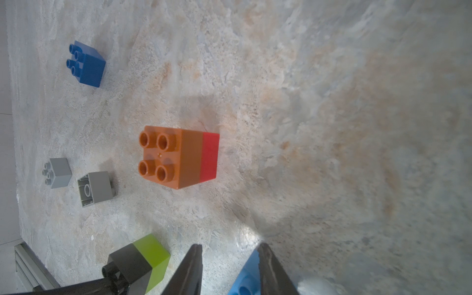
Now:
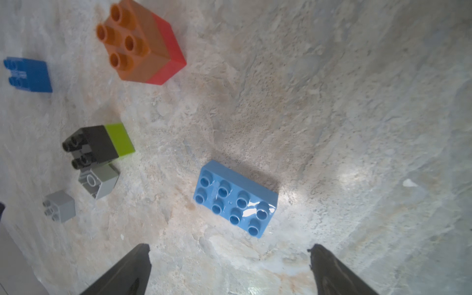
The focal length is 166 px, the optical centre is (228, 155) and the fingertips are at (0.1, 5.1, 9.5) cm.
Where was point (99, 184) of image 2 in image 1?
[91, 200]
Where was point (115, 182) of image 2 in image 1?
[108, 199]
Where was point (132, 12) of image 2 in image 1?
[180, 141]
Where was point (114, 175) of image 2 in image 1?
[109, 196]
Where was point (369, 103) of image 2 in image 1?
out of view
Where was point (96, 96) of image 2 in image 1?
[129, 124]
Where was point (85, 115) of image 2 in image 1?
[114, 128]
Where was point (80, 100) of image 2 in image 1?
[116, 113]
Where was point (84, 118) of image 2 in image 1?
[112, 129]
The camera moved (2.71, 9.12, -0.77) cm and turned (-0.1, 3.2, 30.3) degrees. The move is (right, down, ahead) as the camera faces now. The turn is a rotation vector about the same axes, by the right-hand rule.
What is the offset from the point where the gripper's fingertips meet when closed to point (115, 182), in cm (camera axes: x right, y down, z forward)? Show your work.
Same point in image 1: (108, 199)
Lens distortion: small
With the camera's turn undone = (108, 199) rotated by (0.1, -3.2, -30.3) degrees = (135, 259)
Shift in y = 259 - 182 = 77 px
Pixels from centre = 259 - 155 = 104 px
Depth = (focal length * move down - pixels from centre * move ahead) / shift = (166 * 9.12 - 104 * (-0.77)) / 77 = (1513.92 - (-80.08)) / 77 = 1594 / 77 = 20.7 cm
Right of the camera: about -14.2 cm
Down from the camera: about 3.1 cm
Offset = (right, down, depth) - fingertips = (-14.2, 3.1, 20.7) - (0.1, 5.1, 9.5) = (-14.3, -2.0, 11.2) cm
Between the fingers? no
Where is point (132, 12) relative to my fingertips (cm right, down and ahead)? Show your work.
Same point in image 1: (180, 141)
Lens distortion: small
With the camera's turn undone = (180, 141) rotated by (0.1, -3.2, -30.3) degrees = (170, 169)
Shift in y = 169 - 12 = 157 px
Pixels from centre = 169 - 155 = 14 px
Depth = (focal length * move down - pixels from centre * move ahead) / shift = (166 * 9.12 - 14 * (-0.77)) / 157 = (1513.92 - (-10.78)) / 157 = 1524.7 / 157 = 9.7 cm
Right of the camera: about -5.6 cm
Down from the camera: about -7.8 cm
Offset = (right, down, depth) - fingertips = (-5.6, -7.8, 9.7) - (0.1, 5.1, 9.5) = (-5.7, -12.9, 0.2) cm
Between the fingers? no
